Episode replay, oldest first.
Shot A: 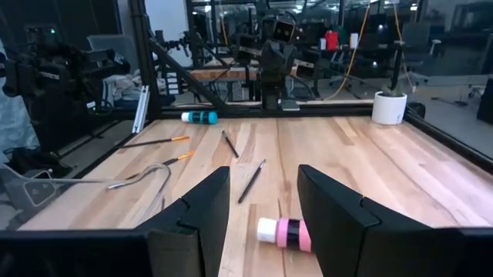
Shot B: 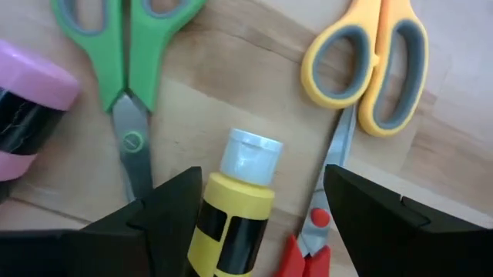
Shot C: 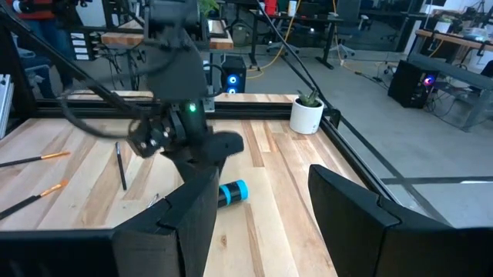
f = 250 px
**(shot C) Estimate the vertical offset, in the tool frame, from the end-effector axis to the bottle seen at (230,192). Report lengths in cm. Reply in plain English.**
To bring the jaws onto the bottle seen at (230,192) vertically in the wrist view, the gripper should travel 16.4 cm down.

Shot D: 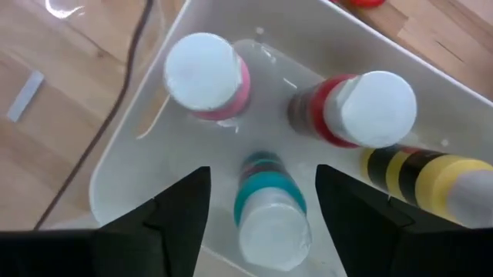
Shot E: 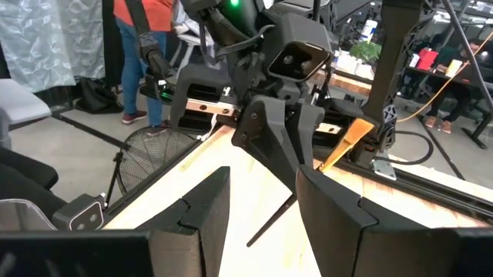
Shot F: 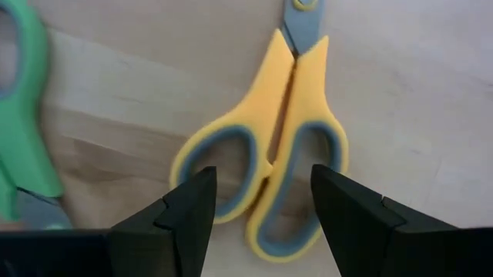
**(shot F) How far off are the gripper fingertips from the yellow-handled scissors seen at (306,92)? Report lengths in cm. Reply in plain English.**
The distance from the fingertips to the yellow-handled scissors seen at (306,92) is 4.2 cm.

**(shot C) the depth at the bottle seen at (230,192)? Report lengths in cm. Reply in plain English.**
From where the picture was taken, the bottle seen at (230,192) is about 39.7 cm away.

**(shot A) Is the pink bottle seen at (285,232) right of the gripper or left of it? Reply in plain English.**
Compared with the jaws, the pink bottle seen at (285,232) is off to the right.

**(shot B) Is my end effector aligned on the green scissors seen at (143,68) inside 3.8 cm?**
Nope.

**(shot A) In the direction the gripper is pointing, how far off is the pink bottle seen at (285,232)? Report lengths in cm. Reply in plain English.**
The remaining forward travel before the fingers are even with the pink bottle seen at (285,232) is 13.3 cm.

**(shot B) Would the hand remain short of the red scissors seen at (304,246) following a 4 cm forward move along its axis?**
Nope.

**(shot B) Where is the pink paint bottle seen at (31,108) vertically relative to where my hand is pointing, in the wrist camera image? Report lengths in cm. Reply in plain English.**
To bring the jaws onto the pink paint bottle seen at (31,108) vertically in the wrist view, the gripper should travel 3.2 cm up.

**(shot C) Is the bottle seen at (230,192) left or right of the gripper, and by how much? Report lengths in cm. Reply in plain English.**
Seen from the wrist camera, the bottle seen at (230,192) is offset from the fingertips by 3.3 cm left.

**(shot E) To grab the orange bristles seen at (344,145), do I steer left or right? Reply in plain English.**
Relative to my fingers, the orange bristles seen at (344,145) are on my right.

